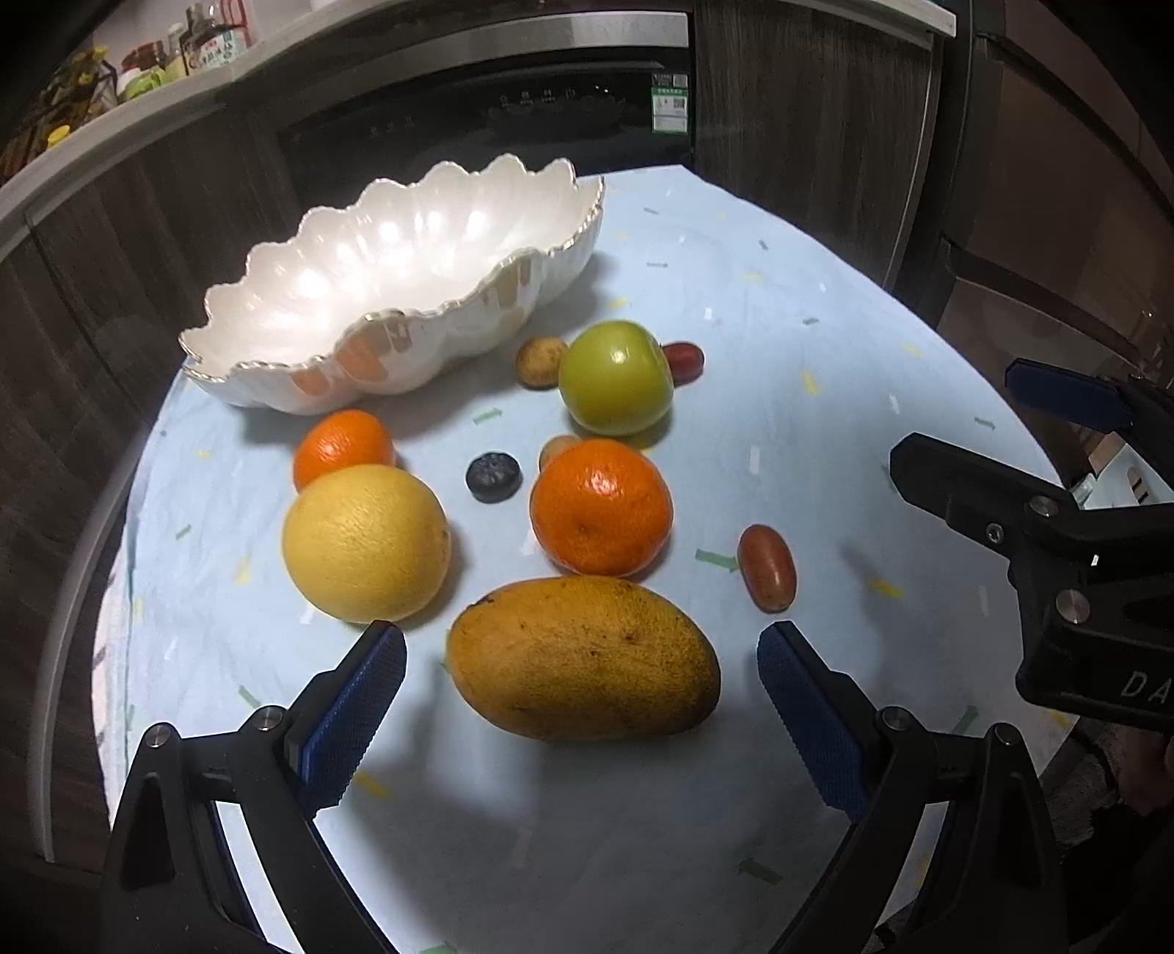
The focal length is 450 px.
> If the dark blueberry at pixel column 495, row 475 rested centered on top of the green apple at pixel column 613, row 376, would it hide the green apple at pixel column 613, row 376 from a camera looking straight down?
No
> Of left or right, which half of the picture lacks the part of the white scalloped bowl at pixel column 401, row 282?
Right
